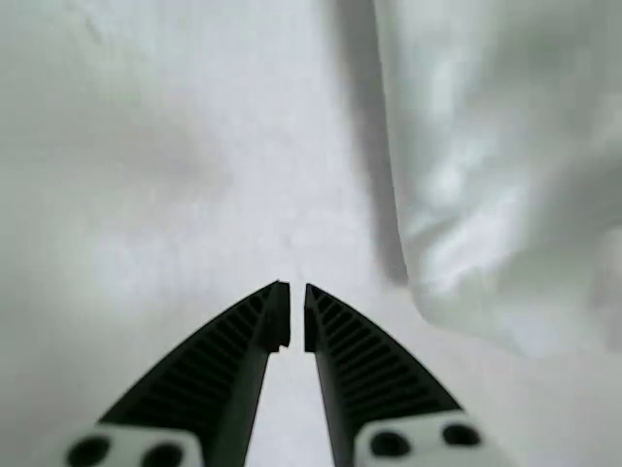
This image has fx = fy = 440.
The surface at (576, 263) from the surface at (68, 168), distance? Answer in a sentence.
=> I'd say 199 millimeters.
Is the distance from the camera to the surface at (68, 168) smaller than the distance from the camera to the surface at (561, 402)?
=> Yes.
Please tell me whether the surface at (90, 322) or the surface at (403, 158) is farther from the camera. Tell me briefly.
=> The surface at (90, 322), I'd say.
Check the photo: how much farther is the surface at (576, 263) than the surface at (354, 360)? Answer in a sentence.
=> It's 74 millimeters farther away.
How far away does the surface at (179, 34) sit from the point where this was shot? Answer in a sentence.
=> It's 151 millimeters away.
